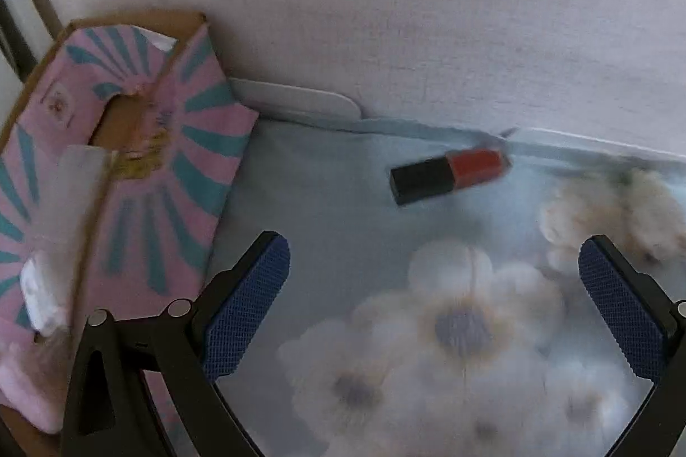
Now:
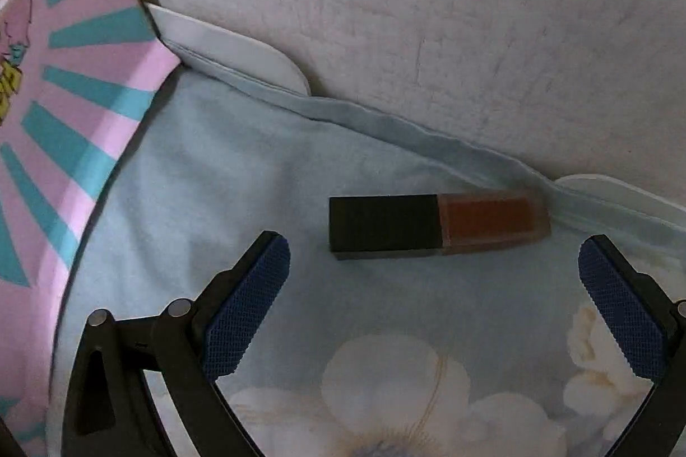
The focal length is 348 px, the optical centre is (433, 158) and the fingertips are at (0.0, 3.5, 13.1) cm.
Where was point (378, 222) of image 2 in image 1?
[419, 179]
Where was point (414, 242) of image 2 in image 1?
[439, 187]
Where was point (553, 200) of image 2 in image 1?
[509, 147]
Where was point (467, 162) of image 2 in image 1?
[457, 138]
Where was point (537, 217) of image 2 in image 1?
[503, 160]
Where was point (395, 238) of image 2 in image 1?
[430, 185]
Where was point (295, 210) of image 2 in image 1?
[367, 185]
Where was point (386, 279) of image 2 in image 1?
[429, 211]
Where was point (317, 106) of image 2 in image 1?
[365, 124]
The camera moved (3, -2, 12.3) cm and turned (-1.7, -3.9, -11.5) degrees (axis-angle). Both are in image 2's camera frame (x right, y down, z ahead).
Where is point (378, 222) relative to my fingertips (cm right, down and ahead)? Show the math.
In image 1: (419, 179)
Lens distortion: small
Corrected for the turn = (419, 179) rotated by (1.7, 3.9, 11.5) degrees = (440, 168)
Parallax in x = 440 - 378 = 62 px
Pixels from centre = 440 - 433 = 7 px
Depth = (focal length × move right - pixels from centre × move ahead) / parallax = (348 × 3 - 7 × 12.3) / 62 = (1044 - 86.1) / 62 = 957.9 / 62 = 15.4 cm
Right of the camera = (x - centre x) × depth / focal length = (378 - 433) × 15.4 / 348 = -2.4 cm
Down from the camera = (y - centre y) × depth / focal length = (222 - 158) × 15.4 / 348 = 2.8 cm
From the fingertips = (right, down, depth) - fingertips = (-2.4, 2.8, 15.4) - (0.0, 3.5, 13.1) = (-2.4, -0.7, 2.3) cm
Would the fingertips close on that exact spot? no
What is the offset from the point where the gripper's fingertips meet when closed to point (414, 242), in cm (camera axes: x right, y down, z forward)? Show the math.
In image 1: (439, 187)
Lens distortion: small
Corrected for the turn = (439, 187) rotated by (1.7, 3.9, 11.5) degrees = (458, 180)
Parallax in y = 180 - 242 = -62 px
Pixels from centre = 180 - 158 = 22 px
Depth = (focal length × move down - pixels from centre × move ahead) / parallax = (348 × (-2) - 22 × 12.3) / (-62) = (-696 - 270.6) / (-62) = -966.6 / (-62) = 15.6 cm
Right of the camera = (x - centre x) × depth / focal length = (414 - 433) × 15.6 / 348 = -0.9 cm
Down from the camera = (y - centre y) × depth / focal length = (242 - 158) × 15.6 / 348 = 3.8 cm
From the fingertips = (right, down, depth) - fingertips = (-0.9, 3.8, 15.6) - (0.0, 3.5, 13.1) = (-0.9, 0.3, 2.5) cm
Would the fingertips close on that exact spot? no
